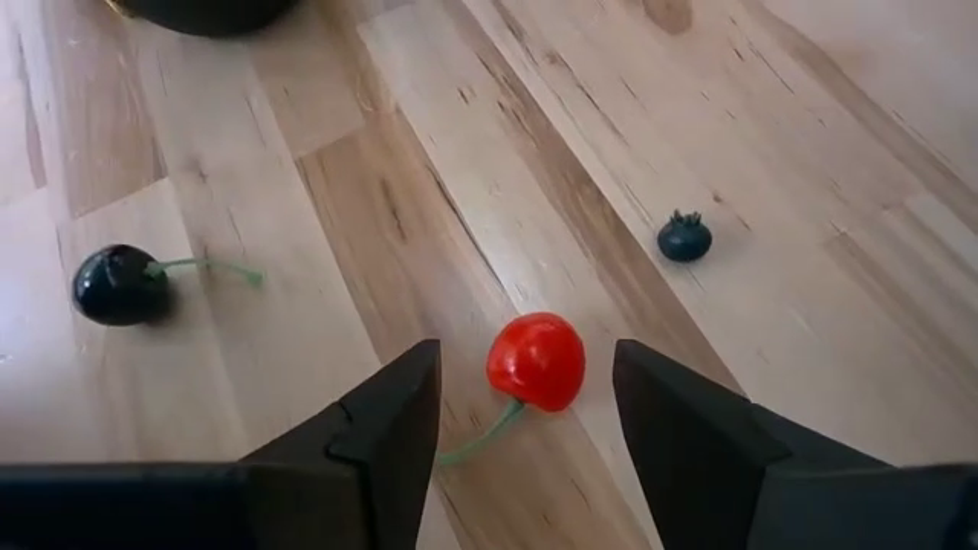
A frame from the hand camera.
Quick check: how far is the dark cherry seen at column 121, row 286 from the red toy cherry seen at column 535, row 362? (in inches) 5.0 in
Quick check: the small dark berry seen at column 686, row 236 wider than 1.2 in? Reply YES or NO. NO
